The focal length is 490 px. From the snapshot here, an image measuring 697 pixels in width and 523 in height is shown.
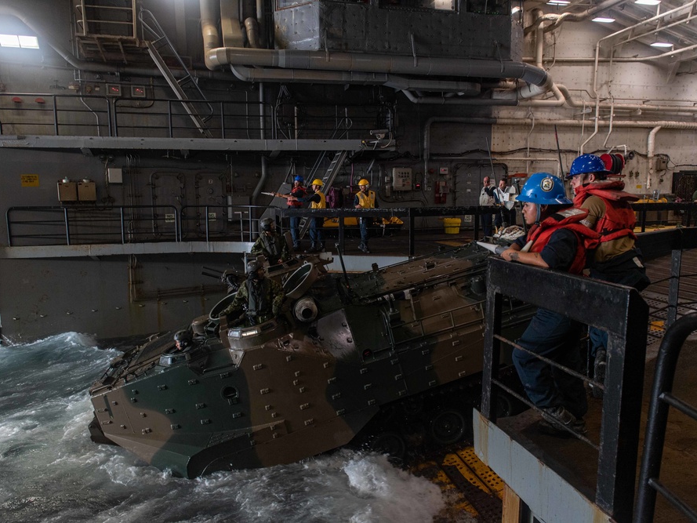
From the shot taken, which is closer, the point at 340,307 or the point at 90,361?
the point at 340,307

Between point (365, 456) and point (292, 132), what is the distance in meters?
9.64

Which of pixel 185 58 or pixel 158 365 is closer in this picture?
pixel 158 365

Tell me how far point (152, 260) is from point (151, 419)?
6479 millimetres

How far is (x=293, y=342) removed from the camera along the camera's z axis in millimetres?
5860

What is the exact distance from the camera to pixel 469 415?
642cm

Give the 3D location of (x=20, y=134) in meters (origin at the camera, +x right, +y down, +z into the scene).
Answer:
(-8.05, -3.12, 11.98)

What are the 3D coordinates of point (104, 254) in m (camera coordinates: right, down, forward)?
(-5.46, -0.16, 10.92)

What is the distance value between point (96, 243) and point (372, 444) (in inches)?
342

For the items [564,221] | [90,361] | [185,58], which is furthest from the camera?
[185,58]

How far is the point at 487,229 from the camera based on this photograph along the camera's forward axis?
9.76 metres

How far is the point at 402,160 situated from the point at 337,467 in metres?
10.2

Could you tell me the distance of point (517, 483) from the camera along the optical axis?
2.50 meters

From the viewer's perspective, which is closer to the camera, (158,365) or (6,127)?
(158,365)

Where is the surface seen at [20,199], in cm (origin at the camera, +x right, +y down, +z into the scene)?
(-761, -144, 1132)

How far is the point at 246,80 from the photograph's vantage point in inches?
459

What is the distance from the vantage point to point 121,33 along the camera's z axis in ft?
39.7

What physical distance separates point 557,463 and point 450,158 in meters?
13.4

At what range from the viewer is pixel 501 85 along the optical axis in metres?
14.3

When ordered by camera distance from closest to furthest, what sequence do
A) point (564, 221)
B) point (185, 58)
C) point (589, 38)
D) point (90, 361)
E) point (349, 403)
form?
1. point (564, 221)
2. point (349, 403)
3. point (90, 361)
4. point (185, 58)
5. point (589, 38)

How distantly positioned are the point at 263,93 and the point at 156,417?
9.62 meters

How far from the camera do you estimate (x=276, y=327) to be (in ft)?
19.0

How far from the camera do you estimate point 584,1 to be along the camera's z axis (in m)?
14.2
